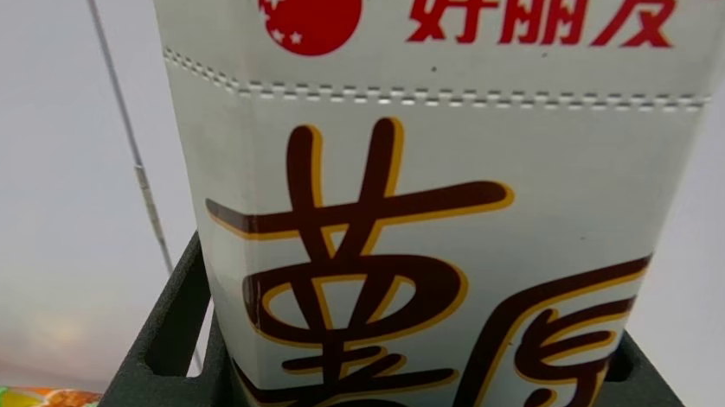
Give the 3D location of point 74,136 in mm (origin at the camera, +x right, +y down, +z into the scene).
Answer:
(-144, -34, 271)

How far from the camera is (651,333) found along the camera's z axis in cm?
29.2

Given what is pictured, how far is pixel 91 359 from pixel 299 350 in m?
0.37

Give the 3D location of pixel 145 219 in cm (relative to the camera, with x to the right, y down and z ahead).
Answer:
(-11.8, 0.9, 29.5)

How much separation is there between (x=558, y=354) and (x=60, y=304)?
1.171 feet

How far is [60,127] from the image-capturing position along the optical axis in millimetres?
270

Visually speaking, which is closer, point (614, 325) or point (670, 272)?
point (614, 325)

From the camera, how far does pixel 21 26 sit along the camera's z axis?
24.3 centimetres

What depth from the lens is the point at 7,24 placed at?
243 mm

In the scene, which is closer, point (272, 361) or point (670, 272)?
point (272, 361)

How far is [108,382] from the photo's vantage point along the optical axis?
15.01 inches

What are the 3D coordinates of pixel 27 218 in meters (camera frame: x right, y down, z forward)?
(-0.193, 0.008, 0.306)

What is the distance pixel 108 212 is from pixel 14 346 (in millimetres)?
166

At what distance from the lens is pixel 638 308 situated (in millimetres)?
284

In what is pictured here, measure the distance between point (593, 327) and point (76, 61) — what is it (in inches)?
10.08

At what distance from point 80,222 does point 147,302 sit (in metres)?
0.06

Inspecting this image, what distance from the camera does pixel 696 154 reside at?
0.775ft

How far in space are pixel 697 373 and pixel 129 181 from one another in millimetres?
313

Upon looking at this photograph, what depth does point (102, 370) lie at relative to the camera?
37.5 centimetres

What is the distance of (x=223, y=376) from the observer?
0.07 meters
